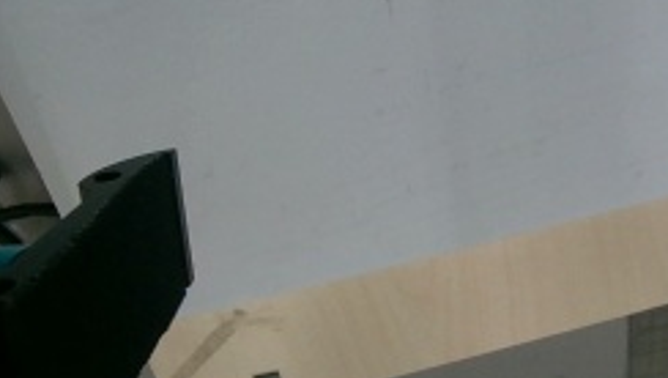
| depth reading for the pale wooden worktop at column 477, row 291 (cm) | 45.9 |
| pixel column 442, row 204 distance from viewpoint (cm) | 40.9 |
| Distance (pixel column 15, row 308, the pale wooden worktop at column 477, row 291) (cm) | 42.6 |
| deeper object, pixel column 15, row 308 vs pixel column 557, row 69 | pixel column 557, row 69 |
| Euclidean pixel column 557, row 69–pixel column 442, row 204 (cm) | 11.9 |
